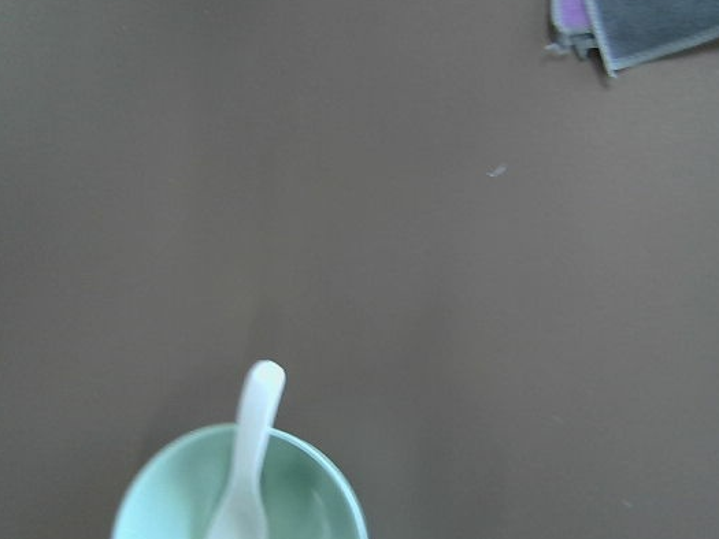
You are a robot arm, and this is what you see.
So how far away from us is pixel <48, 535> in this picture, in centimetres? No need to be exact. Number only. 40
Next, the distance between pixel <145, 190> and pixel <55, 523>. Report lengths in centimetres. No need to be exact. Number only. 21
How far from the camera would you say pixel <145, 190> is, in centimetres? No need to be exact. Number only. 42
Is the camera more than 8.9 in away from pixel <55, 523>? yes
